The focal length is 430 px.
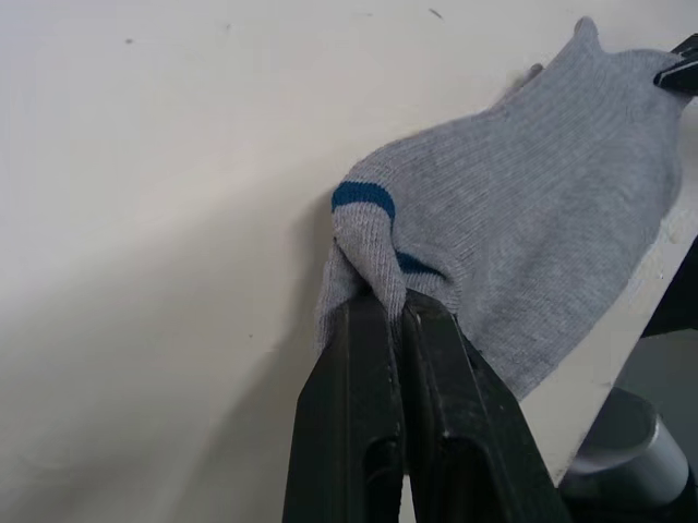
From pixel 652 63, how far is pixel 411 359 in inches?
9.00

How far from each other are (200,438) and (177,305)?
0.029 m

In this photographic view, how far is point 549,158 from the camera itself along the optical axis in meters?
0.147

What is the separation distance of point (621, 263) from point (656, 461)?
11.48 inches

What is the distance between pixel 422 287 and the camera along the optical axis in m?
0.102

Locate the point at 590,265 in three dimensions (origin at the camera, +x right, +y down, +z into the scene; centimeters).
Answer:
(7.4, 0.2, 13.1)

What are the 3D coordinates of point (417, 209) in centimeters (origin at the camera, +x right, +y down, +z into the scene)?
(1.7, -1.3, 10.9)

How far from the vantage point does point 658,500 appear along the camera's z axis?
0.332 m

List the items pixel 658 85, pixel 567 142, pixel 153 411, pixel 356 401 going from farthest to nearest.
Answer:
pixel 658 85, pixel 567 142, pixel 153 411, pixel 356 401

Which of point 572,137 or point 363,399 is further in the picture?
point 572,137

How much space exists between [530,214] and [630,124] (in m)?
0.089

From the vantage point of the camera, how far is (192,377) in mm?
94

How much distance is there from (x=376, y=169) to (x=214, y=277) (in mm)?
47

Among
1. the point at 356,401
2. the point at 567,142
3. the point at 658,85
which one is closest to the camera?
the point at 356,401

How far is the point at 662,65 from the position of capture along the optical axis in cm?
21.5

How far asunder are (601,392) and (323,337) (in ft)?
0.359

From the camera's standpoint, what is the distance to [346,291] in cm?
8.9

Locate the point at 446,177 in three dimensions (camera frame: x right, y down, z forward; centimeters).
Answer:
(2.6, -2.3, 11.7)

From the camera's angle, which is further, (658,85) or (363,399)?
(658,85)

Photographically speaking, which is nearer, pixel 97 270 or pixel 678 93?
pixel 97 270

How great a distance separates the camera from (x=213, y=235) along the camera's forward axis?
0.347 ft

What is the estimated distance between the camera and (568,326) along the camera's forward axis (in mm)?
117

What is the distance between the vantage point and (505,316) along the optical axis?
11.2 centimetres
